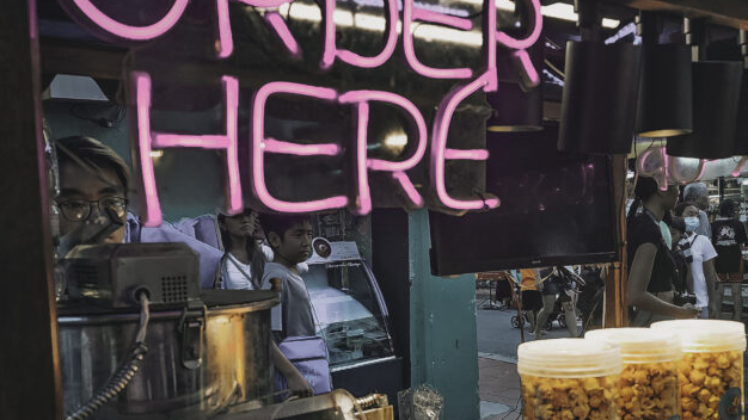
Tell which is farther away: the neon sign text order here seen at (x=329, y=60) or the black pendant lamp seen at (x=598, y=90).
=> The black pendant lamp.
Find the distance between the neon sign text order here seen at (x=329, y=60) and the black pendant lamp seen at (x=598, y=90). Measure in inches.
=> Approximately 15.1 in.
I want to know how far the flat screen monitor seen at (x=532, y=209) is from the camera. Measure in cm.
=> Approximately 196.2 cm.
